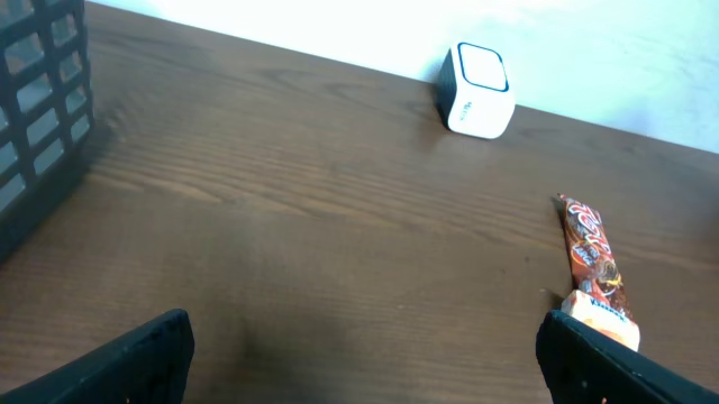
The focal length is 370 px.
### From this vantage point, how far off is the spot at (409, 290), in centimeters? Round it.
29 cm

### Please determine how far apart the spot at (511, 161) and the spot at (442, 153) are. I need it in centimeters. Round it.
11 cm

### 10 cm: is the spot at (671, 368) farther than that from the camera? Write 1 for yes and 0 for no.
1

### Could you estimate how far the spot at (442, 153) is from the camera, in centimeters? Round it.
46 cm

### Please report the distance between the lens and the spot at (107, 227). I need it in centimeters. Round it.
26 cm

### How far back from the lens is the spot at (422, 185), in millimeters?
398 mm

